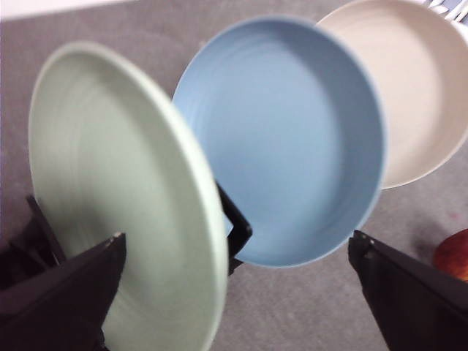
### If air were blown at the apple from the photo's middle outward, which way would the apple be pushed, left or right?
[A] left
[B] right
[B] right

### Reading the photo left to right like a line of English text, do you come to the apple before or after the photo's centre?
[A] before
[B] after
[B] after

